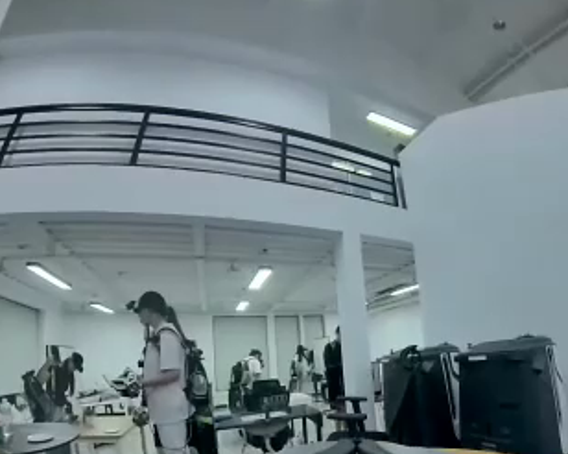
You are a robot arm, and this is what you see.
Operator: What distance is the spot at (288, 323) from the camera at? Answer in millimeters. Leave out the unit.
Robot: 5525
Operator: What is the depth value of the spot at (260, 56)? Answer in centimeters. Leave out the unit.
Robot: 356.5
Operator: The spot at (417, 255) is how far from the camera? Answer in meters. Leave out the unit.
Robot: 2.748
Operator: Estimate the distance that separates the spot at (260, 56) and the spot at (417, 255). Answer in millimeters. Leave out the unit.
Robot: 3138
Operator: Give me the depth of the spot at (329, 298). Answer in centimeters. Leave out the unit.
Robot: 503.7
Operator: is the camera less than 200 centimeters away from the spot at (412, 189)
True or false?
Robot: False
